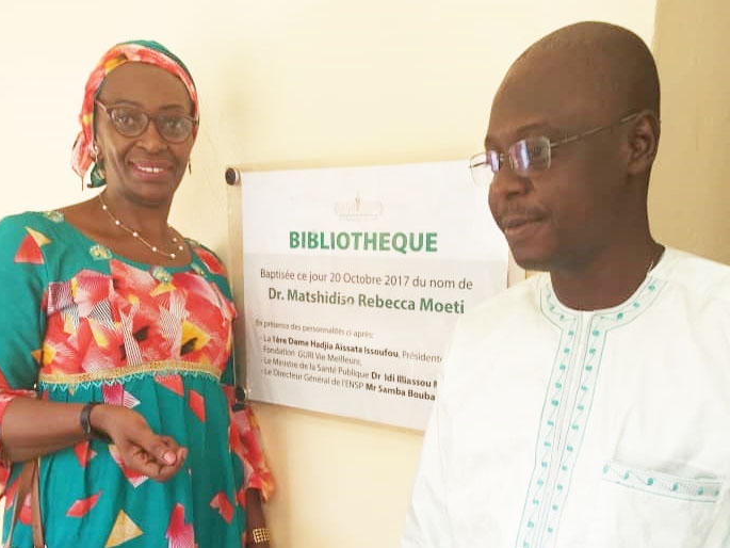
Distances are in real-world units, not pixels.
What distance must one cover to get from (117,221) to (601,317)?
948mm

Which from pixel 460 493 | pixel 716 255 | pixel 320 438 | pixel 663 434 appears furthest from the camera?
pixel 320 438

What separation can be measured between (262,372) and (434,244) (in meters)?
0.55

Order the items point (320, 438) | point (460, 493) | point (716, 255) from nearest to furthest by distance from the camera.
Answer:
point (460, 493) < point (716, 255) < point (320, 438)

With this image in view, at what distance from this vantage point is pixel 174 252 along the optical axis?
1.28 metres

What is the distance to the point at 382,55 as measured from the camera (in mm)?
1169

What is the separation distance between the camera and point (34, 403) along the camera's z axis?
1.05 metres

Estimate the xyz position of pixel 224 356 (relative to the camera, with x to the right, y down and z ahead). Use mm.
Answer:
(-301, 177, 1301)

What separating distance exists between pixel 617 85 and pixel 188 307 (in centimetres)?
89

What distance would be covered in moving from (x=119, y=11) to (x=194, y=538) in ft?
4.30

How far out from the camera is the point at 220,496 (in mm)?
1267

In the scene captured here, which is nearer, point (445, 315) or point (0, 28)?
point (445, 315)

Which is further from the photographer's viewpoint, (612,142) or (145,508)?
(145,508)

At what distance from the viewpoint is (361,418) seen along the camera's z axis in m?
1.25

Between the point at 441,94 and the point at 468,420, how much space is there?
600mm

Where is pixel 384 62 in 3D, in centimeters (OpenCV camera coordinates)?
(4, -41, 117)

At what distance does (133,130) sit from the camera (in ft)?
3.83

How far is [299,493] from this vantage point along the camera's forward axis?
54.9 inches

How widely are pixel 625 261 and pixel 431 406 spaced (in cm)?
54

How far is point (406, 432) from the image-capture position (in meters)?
1.20

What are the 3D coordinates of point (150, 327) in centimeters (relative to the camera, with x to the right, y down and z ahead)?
(-41, 10, 116)

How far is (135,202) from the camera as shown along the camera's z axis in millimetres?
1236
